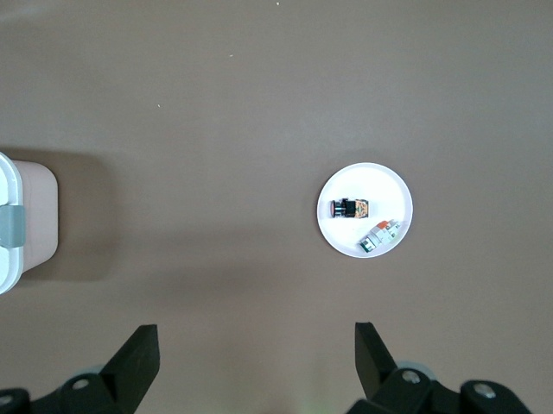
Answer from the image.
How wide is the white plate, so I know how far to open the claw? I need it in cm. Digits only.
18.5
